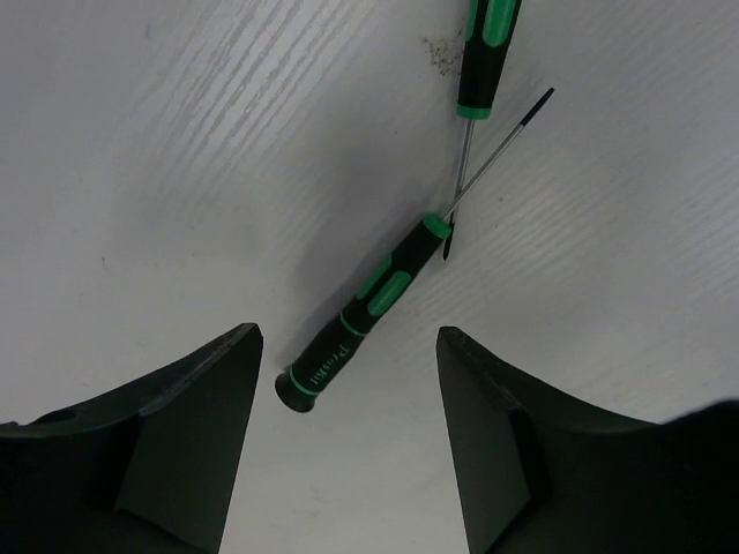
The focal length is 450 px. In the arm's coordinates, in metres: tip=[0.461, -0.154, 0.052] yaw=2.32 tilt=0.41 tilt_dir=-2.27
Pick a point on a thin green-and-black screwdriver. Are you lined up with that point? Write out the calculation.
Thin green-and-black screwdriver: at (335, 345)
Going straight down, the gripper lands at: (351, 314)
Offset right in the image ≈ -0.006 m
Offset up in the image ≈ -0.014 m
Image right, in the arm's axes = (cos(yaw), sin(yaw)) = (cos(2.32), sin(2.32)) = (-0.681, 0.732)
Image up, in the arm's axes = (-sin(yaw), cos(yaw)) = (-0.732, -0.681)
Move = offset right · image right + offset up · image up = -0.006 · (-0.681, 0.732) + (-0.014) · (-0.732, -0.681) = (0.014, 0.005) m
New position = tip + move = (0.461, -0.154) + (0.014, 0.005) = (0.475, -0.149) m
Length of the move = √(0.014² + 0.005²) = 0.015 m
Lined up (within 0.02 m)? 0.015 < 0.02, so yes
